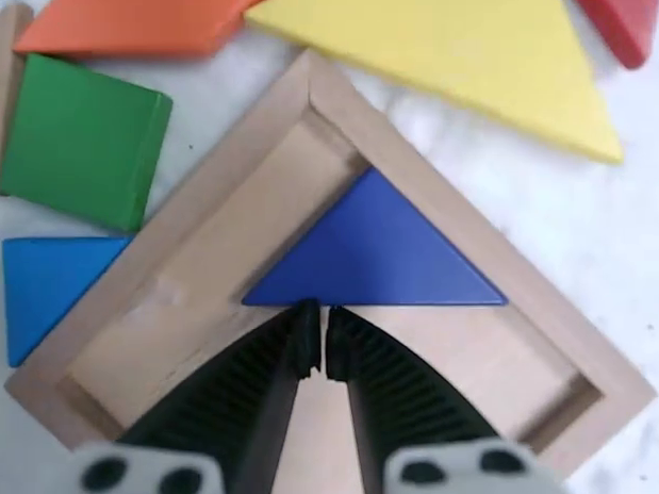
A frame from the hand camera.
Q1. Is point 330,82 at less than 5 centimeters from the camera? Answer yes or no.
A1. No

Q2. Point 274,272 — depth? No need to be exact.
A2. Approximately 12 centimeters

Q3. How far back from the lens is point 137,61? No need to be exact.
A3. Approximately 12 centimeters

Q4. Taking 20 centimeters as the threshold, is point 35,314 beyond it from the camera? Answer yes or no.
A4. No

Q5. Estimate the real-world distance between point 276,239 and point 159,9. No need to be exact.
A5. Approximately 6 centimeters

